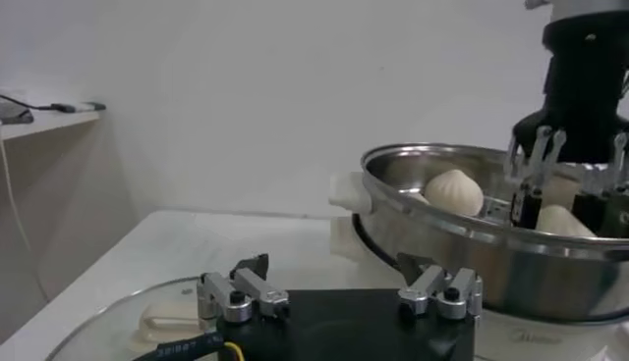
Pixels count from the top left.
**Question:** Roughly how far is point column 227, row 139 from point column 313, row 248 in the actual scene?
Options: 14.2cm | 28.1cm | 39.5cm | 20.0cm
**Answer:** 28.1cm

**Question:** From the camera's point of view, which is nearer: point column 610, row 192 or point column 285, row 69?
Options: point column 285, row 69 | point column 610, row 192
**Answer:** point column 610, row 192

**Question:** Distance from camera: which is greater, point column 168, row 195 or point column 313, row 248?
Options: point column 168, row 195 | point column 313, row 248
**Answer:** point column 168, row 195

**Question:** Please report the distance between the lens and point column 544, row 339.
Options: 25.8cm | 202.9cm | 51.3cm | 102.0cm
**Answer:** 25.8cm

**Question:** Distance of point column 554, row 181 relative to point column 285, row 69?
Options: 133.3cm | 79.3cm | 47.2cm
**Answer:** 47.2cm

